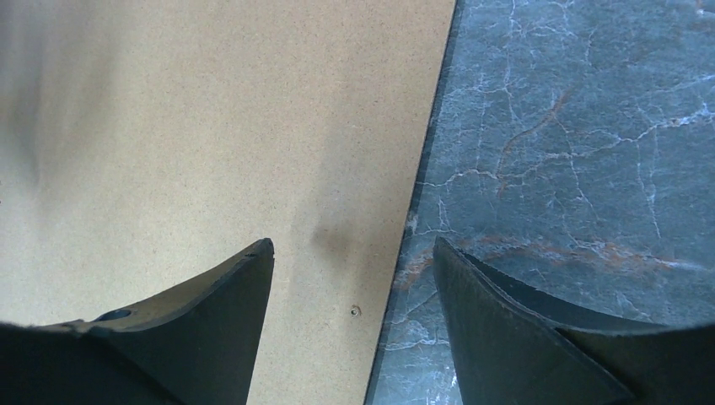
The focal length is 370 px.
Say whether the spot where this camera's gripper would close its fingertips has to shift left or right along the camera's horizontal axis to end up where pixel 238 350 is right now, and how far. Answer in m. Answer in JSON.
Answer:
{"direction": "left", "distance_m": 0.033}

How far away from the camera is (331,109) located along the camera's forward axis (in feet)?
0.544

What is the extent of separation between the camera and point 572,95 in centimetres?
13.1

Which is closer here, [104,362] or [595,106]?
[104,362]

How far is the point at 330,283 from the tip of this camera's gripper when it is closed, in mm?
33

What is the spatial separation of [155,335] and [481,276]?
0.078 m

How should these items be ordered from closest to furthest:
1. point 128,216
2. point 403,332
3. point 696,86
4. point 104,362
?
point 104,362 < point 696,86 < point 403,332 < point 128,216

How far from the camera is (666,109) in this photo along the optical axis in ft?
0.399

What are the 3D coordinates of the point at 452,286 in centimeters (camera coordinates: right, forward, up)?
(3.2, 12.2, -2.8)

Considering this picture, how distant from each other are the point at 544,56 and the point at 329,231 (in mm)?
112

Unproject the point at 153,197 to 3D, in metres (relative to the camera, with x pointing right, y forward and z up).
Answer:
(-0.117, 0.210, 0.004)

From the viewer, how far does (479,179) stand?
0.145 metres

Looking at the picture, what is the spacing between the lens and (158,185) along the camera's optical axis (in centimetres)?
20.7

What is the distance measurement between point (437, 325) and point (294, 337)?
2.84 inches

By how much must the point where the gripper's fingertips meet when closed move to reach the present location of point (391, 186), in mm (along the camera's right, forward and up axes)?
(17, 9, 25)

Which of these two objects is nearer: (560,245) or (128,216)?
(560,245)

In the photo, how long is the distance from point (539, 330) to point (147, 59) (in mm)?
230

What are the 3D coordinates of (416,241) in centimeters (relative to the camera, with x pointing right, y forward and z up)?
(2.6, 15.6, -1.6)

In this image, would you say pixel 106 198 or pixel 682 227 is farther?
pixel 106 198

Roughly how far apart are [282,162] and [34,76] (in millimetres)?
201

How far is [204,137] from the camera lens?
0.634 feet

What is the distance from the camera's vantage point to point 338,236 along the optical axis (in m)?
0.169

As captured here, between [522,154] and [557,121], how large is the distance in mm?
17

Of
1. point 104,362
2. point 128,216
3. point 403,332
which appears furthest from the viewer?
point 128,216

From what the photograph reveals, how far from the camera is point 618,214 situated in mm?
129

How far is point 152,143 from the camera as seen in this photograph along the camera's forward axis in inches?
8.15

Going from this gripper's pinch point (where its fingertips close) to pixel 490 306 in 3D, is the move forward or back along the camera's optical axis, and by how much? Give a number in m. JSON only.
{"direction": "back", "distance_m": 0.062}
